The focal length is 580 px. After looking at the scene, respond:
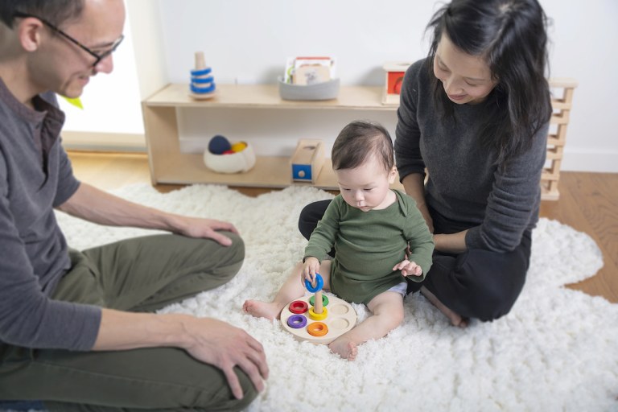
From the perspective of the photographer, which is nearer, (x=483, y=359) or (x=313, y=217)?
(x=483, y=359)

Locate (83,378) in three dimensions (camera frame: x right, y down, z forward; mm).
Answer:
(-438, 335, 1123)

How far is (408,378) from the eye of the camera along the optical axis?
4.48 feet

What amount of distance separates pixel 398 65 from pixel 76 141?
164cm

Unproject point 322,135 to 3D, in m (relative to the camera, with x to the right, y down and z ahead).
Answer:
(0.06, -0.32, 2.66)

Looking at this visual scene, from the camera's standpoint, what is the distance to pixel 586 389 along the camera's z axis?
4.35ft

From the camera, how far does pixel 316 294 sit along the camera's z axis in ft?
4.87

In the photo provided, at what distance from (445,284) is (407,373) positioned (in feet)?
0.81

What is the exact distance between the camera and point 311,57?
2.46 metres

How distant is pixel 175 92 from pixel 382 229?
140cm

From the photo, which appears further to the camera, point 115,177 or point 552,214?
point 115,177

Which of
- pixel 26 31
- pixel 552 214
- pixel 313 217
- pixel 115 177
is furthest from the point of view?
pixel 115 177

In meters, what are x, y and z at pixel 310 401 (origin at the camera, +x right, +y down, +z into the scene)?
(0.00, 0.44, 1.30)

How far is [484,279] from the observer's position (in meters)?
1.41

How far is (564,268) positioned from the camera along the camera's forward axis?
182cm

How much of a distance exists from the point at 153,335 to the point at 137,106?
183 centimetres

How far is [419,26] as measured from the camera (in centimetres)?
238

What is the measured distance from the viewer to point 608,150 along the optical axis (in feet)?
8.27

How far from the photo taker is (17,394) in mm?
1165

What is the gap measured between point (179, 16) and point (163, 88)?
32cm

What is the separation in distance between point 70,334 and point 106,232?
1.07 m

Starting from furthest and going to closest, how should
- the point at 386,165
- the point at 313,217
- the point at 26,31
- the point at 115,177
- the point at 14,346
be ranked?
1. the point at 115,177
2. the point at 313,217
3. the point at 386,165
4. the point at 14,346
5. the point at 26,31
